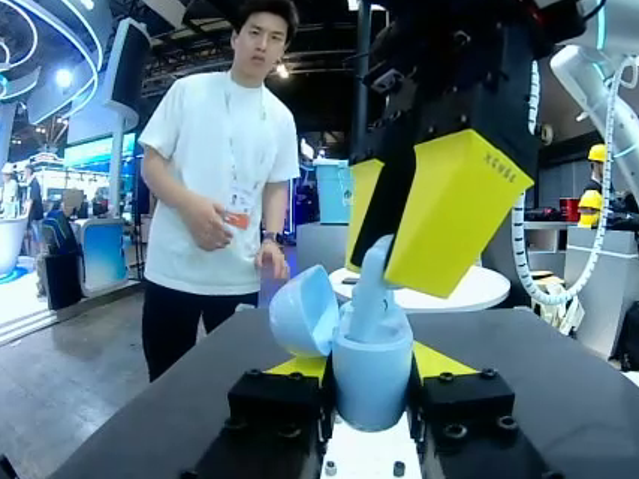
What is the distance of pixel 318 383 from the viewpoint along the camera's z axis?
0.089m

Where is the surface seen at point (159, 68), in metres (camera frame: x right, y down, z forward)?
(-3.687, -3.623, 5.545)

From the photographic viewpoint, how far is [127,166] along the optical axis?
15.448 feet

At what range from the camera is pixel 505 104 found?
0.191 ft

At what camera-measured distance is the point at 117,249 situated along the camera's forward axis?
2.886m

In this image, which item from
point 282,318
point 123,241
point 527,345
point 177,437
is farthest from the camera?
point 123,241

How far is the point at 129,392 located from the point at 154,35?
4001 millimetres

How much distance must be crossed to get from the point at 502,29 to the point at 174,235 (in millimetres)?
853

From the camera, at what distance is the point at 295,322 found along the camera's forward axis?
0.337ft

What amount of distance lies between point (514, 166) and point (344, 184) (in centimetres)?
147.9

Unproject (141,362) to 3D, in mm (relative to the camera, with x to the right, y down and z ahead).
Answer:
(-1147, 769, 1649)

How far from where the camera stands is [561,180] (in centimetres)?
470.1

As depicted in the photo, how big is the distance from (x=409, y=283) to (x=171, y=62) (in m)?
7.449

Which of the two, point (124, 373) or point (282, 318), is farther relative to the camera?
point (124, 373)

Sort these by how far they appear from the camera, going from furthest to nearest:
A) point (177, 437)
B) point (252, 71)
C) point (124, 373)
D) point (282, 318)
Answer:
point (124, 373), point (252, 71), point (177, 437), point (282, 318)

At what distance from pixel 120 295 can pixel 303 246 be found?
2543 mm

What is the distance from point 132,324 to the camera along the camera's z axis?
7.323 feet

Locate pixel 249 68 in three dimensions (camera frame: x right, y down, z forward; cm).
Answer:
(-20.7, -45.8, 75.5)

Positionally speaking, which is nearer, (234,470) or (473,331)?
(234,470)

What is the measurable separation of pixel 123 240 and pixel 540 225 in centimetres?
412.0

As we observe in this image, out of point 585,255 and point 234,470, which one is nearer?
point 234,470

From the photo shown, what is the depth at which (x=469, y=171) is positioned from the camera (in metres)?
0.060

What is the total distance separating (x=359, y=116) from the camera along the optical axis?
8.941 feet
